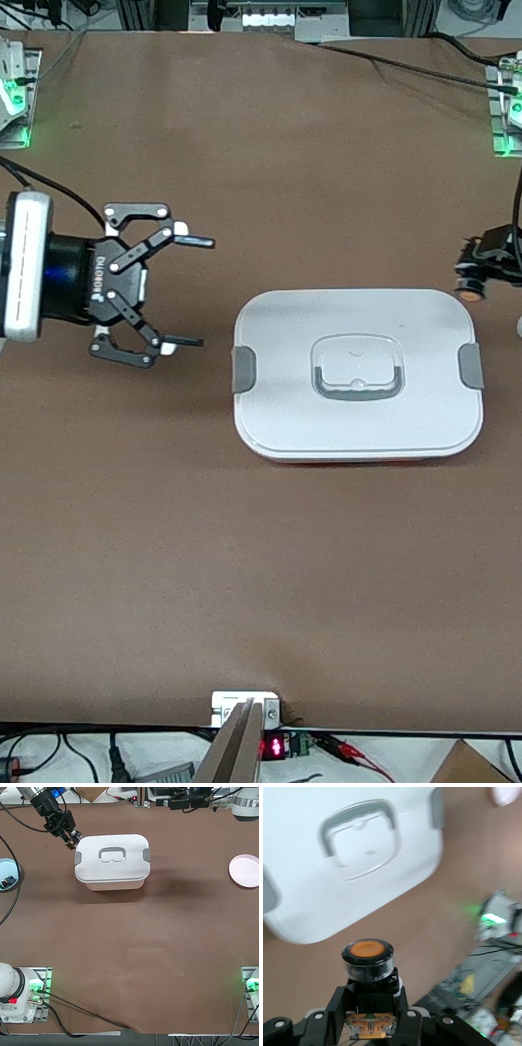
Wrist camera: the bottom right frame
Question: Quick one: depth of the spot at pixel (391, 886)? Reply in plain English.
Answer: The camera sees the spot at pixel (391, 886) at a depth of 37.7 cm.

Question: Quick one: depth of the switch located at (367, 959)? Reply in plain English.
Answer: The camera sees the switch located at (367, 959) at a depth of 13.1 cm.

Question: Quick one: depth of the spot at pixel (468, 881)? Reply in plain English.
Answer: The camera sees the spot at pixel (468, 881) at a depth of 79.6 cm.

Question: Quick one: depth of the spot at pixel (328, 866)? Reply in plain English.
Answer: The camera sees the spot at pixel (328, 866) at a depth of 29.5 cm.

Question: Quick one: depth of the spot at pixel (404, 889)? Reply in plain English.
Answer: The camera sees the spot at pixel (404, 889) at a depth of 40.3 cm.

